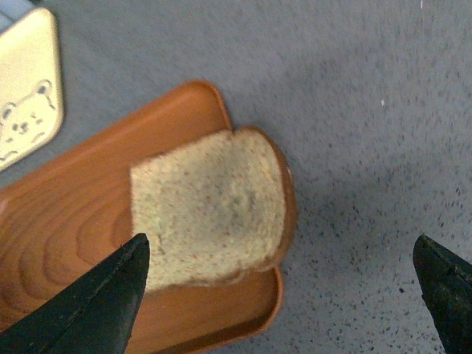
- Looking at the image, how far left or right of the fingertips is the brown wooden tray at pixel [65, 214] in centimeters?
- Left 20.5 centimeters.
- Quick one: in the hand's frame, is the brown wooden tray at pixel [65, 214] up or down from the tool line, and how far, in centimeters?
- Down 13.2 centimeters.
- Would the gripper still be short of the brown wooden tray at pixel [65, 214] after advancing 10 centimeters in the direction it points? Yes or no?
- Yes.
